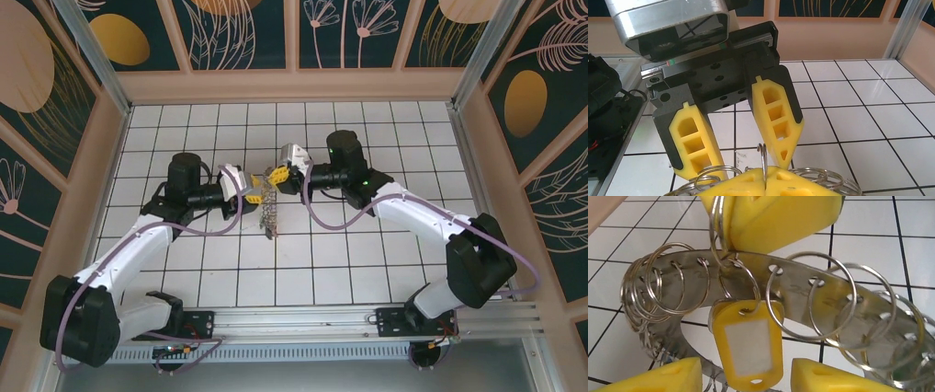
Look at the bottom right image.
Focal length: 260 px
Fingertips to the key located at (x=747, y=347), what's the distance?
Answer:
1.3cm.
